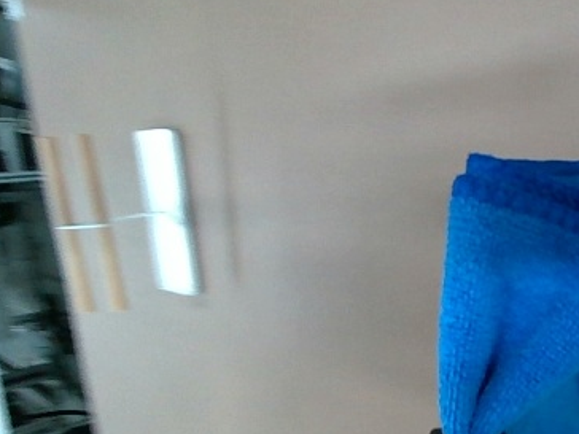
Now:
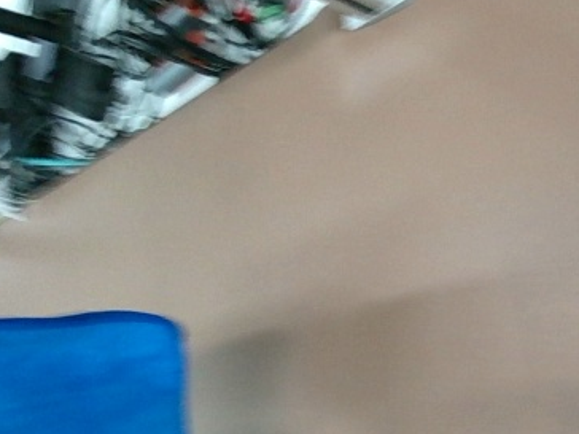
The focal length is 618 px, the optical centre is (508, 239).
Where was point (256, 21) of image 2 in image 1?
out of view
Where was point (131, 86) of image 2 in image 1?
out of view
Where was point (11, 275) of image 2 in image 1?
[54, 29]
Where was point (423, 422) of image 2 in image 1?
hidden
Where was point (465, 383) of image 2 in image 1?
hidden
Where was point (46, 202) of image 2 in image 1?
out of view
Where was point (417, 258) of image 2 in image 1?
[494, 30]
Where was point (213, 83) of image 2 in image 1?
out of view
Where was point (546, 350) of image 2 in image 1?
out of view
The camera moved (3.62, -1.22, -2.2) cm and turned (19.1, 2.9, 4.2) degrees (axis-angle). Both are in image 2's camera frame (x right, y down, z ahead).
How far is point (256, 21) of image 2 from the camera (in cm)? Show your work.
Same point in image 1: out of view, so can't triangulate
Estimated depth ≈ 66.6 cm
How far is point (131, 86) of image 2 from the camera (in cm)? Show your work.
Same point in image 1: out of view, so can't triangulate
Estimated depth ≈ 80.9 cm
